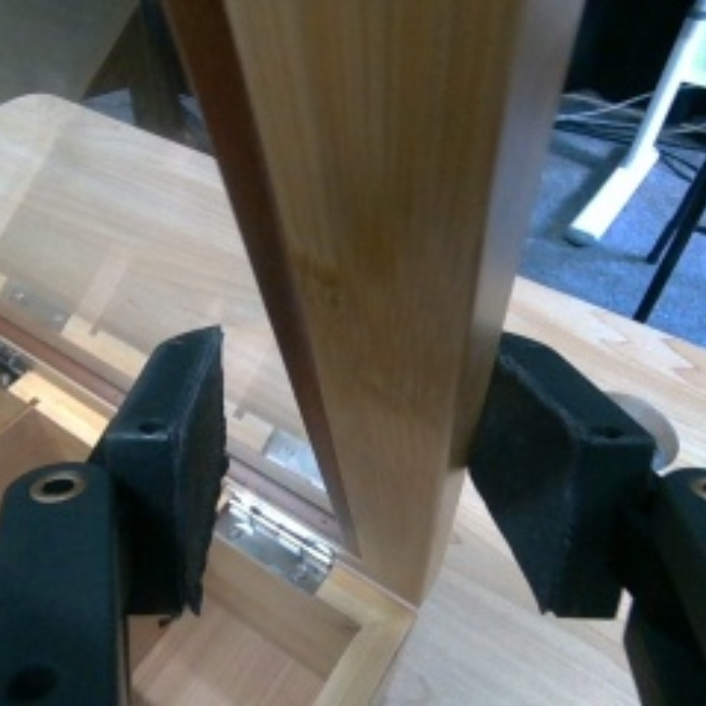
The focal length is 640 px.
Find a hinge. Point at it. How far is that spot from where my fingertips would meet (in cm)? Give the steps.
Where the fingertips would meet: pixel (335, 389), depth ≈ 11.2 cm
Hinge: pixel (275, 539), depth ≈ 19.7 cm
Forward = object depth - fingertip depth = 19.7 - 11.2 = 8.5 cm
Right of the fingertips ≈ -1.2 cm
Down from the fingertips ≈ 5.1 cm
Total distance = √(forward² + right² + down²) = √(8.5² + (-1.2)² + 5.1²) = 10.0 cm
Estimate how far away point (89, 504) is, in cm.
6.4
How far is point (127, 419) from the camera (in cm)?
7.6
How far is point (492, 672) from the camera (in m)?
0.238
